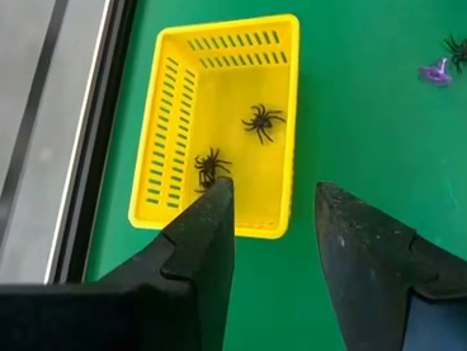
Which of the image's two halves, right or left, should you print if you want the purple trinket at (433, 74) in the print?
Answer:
right
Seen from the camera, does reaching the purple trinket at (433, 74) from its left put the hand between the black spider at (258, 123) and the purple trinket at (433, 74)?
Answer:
yes
